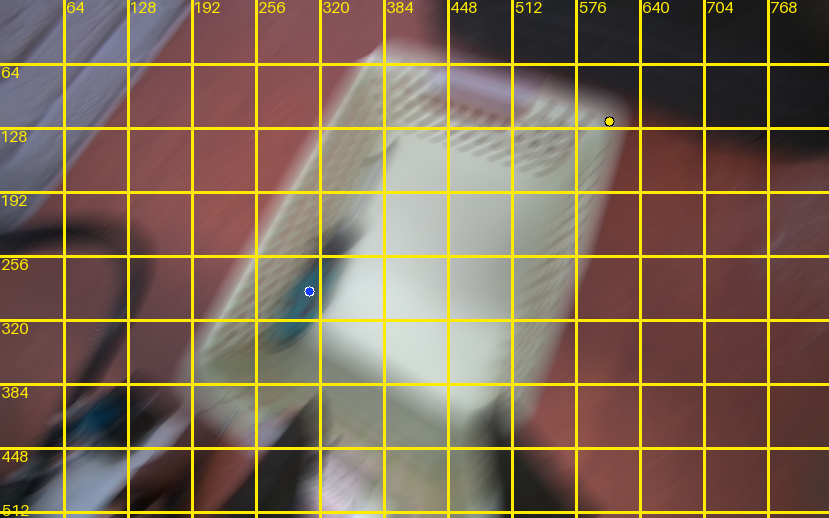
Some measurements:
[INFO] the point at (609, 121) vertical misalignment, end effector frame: Up 7.6 cm.
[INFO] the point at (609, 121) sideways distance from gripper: Right 14.5 cm.
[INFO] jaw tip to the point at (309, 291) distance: 18.4 cm.
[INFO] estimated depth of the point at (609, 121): 20.7 cm.
